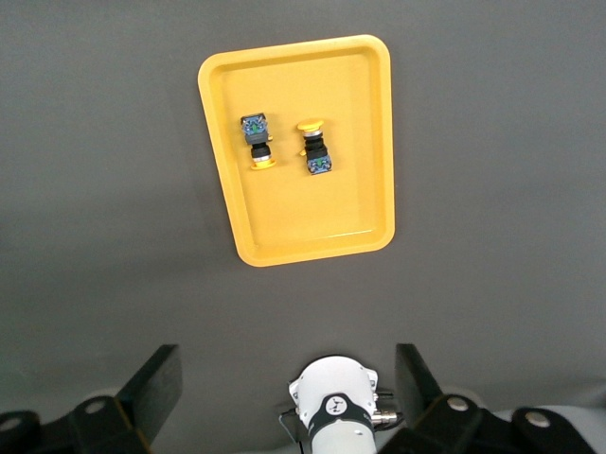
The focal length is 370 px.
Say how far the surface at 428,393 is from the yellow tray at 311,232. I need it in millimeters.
522 mm
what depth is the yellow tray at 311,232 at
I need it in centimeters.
63.3 cm
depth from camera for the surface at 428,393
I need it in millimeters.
113 mm
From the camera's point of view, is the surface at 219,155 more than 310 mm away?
Yes
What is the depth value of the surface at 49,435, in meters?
0.102 m
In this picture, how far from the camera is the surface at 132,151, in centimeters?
55.7 cm
